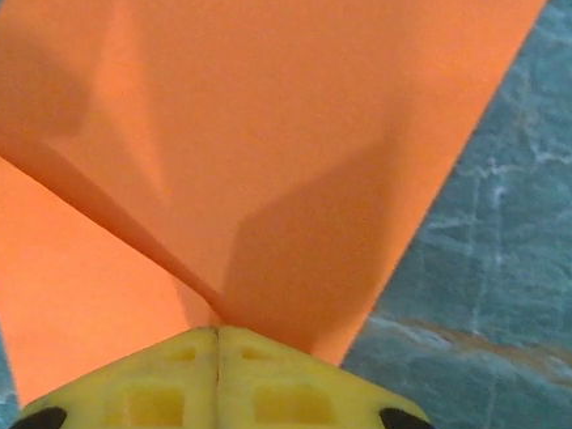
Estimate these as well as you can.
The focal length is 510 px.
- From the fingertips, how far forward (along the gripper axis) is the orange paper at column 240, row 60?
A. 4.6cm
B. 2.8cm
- B
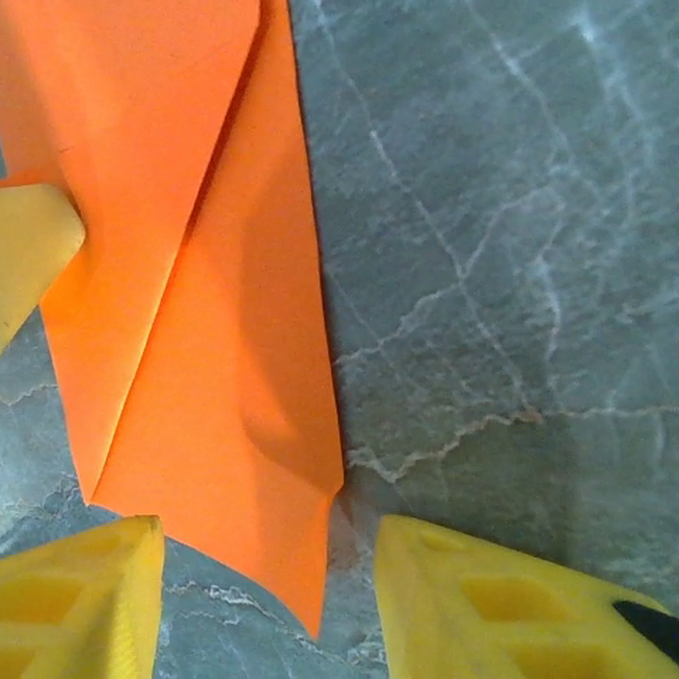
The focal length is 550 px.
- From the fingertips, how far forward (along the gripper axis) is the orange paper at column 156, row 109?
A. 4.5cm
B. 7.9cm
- A
